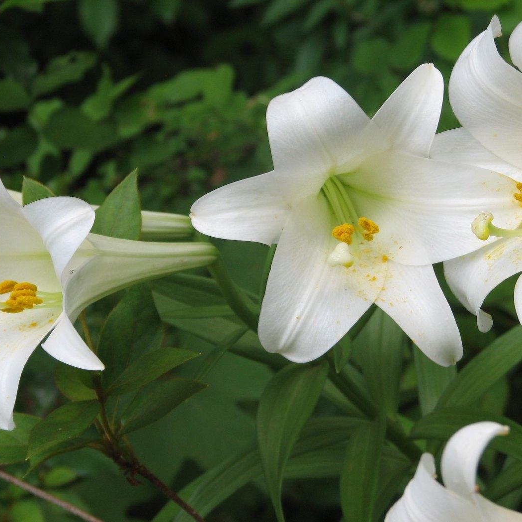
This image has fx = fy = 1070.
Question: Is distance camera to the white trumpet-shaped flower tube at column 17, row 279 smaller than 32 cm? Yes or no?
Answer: no

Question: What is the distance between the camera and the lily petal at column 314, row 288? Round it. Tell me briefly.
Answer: About 53 cm from the camera.

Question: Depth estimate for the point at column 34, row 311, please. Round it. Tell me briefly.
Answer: That's 55 cm.

